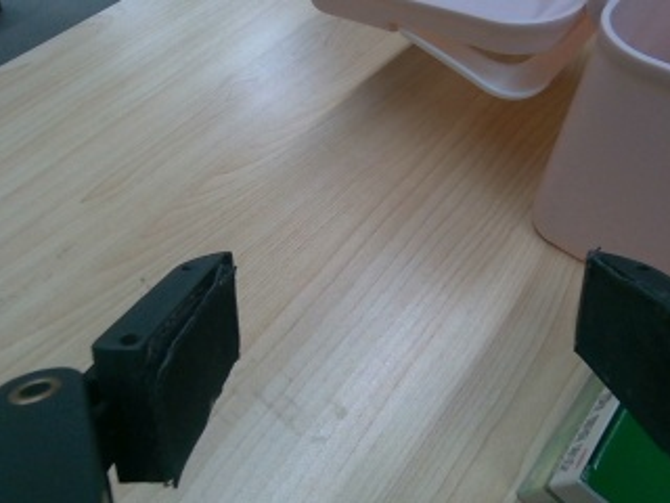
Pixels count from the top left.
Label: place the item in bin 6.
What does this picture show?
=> A robot gripper's two black jaws are open above a light wood-grain surface, with pale pink plastic containers and a green and white box nearby.
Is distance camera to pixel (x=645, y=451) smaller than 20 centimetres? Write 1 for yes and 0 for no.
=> 1
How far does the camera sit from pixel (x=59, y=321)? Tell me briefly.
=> Around 25.9 centimetres.
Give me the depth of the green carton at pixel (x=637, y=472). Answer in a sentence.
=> It's roughly 13.4 centimetres from the lens.
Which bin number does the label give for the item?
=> Bin 6
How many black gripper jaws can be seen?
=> Two
